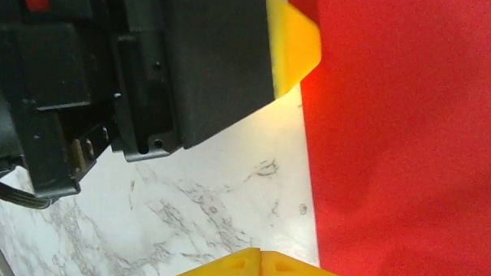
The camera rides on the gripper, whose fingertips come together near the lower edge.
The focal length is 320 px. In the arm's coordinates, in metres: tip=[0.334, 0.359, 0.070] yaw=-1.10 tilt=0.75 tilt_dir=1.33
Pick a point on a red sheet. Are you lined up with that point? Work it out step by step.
Red sheet: at (411, 95)
Spot straight below the gripper: (336, 228)
Gap right in the picture ≈ 0.032 m
Gap up in the picture ≈ 0.054 m
Picture right, in the arm's axes = (cos(yaw), sin(yaw)) = (cos(-1.10), sin(-1.10)) = (0.454, -0.891)
Picture up, in the arm's axes = (-sin(yaw), cos(yaw)) = (0.891, 0.454)
Move = gap right × picture right + gap up × picture up = 0.032 × (0.454, -0.891) + 0.054 × (0.891, 0.454) = (0.063, -0.004) m
New position = tip + move = (0.334, 0.359) + (0.063, -0.004) = (0.397, 0.355) m
Length of the move = √(0.063² + (-0.004)²) = 0.063 m
Lined up (within 0.02 m)? 0.063 ≥ 0.02, so no
